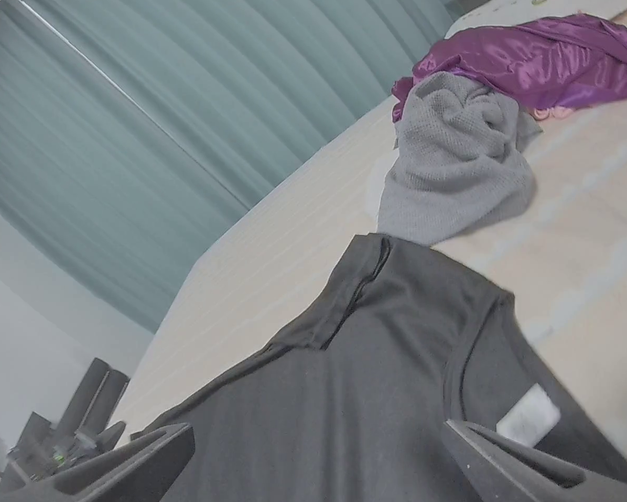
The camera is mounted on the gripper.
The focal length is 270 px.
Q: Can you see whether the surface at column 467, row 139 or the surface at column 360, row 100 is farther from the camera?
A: the surface at column 360, row 100
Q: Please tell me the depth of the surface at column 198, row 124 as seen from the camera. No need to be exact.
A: approximately 1.4 metres
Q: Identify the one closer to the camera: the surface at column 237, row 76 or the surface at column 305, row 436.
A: the surface at column 305, row 436
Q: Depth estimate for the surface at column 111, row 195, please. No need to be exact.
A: approximately 1.6 metres
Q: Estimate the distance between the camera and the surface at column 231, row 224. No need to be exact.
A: approximately 1.7 metres
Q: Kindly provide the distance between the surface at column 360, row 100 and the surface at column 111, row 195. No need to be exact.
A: approximately 1.6 metres
